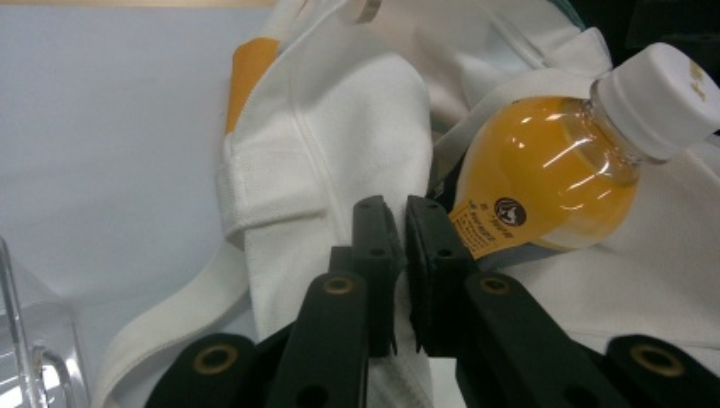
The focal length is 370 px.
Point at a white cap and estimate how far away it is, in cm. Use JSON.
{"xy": [658, 94], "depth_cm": 9.5}
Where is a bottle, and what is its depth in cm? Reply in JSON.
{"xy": [545, 172], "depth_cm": 11.5}
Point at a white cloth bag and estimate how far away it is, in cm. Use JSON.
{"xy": [401, 79], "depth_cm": 14.9}
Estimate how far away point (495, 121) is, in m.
0.131
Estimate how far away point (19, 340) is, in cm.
9.0
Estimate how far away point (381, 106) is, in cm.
13.4
